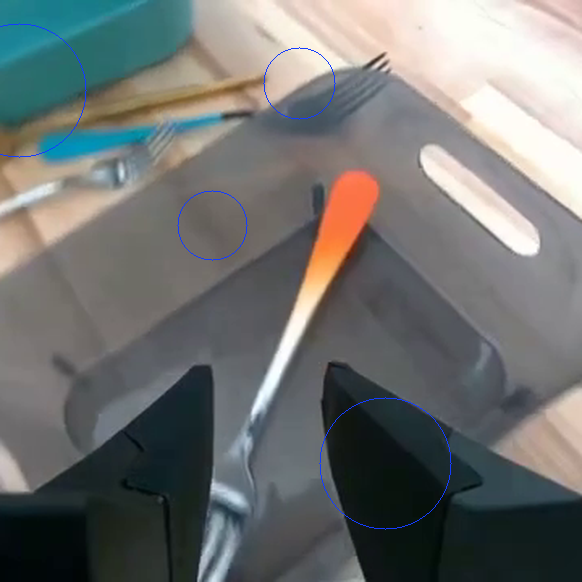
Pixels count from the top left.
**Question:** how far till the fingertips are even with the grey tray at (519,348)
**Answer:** 11.1 cm.

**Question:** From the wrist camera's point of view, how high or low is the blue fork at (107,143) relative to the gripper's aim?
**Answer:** Up 2.9 cm.

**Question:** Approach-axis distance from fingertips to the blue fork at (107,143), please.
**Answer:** 22.8 cm.

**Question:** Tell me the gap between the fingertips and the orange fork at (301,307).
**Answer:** 12.6 cm.

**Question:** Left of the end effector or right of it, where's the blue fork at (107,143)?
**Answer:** Left.

